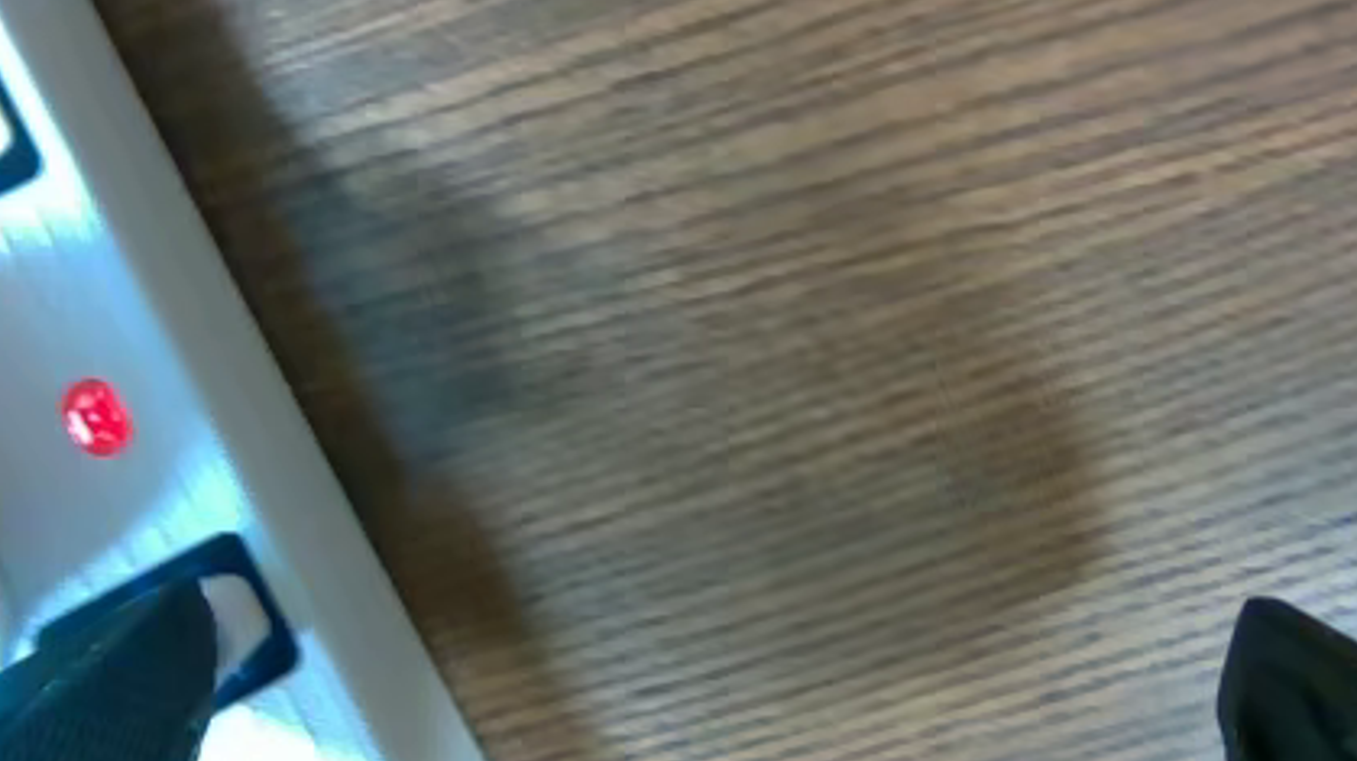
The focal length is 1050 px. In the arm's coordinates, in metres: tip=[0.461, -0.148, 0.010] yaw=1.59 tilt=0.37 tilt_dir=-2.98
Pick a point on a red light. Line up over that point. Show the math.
Red light: pixel (92, 409)
Where the gripper would land: (729, 562)
Offset right in the image ≈ -0.061 m
Offset up in the image ≈ 0.020 m
Image right, in the arm's axes = (cos(yaw), sin(yaw)) = (cos(1.59), sin(1.59)) = (-0.019, 1.000)
Image up, in the arm's axes = (-sin(yaw), cos(yaw)) = (-1.000, -0.019)
Move = offset right × image right + offset up × image up = -0.061 × (-0.019, 1.000) + 0.020 × (-1.000, -0.019) = (-0.019, -0.061) m
New position = tip + move = (0.461, -0.148) + (-0.019, -0.061) = (0.442, -0.209) m
Distance to move = √((-0.019)² + (-0.061)²) = 0.064 m
Lined up to begin with (within 0.02 m)? 0.064 ≥ 0.02, so no
